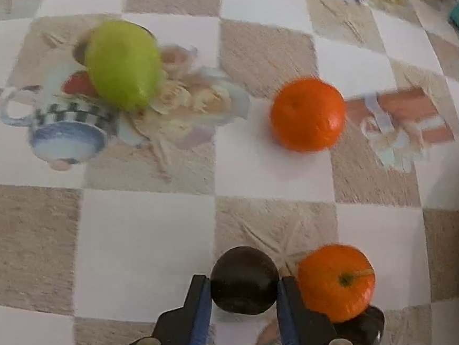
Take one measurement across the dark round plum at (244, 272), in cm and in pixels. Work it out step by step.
Real size ≈ 2.8 cm
Opposite edges: (240, 313), (248, 247)
Apparent size = sqrt((248 - 240)^2 + (313 - 247)^2) = 66 px
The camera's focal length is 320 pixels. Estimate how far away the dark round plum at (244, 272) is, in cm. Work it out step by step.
Distance = focal length * real size / apparent size = 320 * 2.8 / 66 = 13.6 cm
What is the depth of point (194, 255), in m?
0.149
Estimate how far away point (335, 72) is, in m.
0.201
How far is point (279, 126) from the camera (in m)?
0.158
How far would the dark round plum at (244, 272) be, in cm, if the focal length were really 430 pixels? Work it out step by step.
Distance = focal length * real size / apparent size = 430 * 2.8 / 66 = 18.2 cm
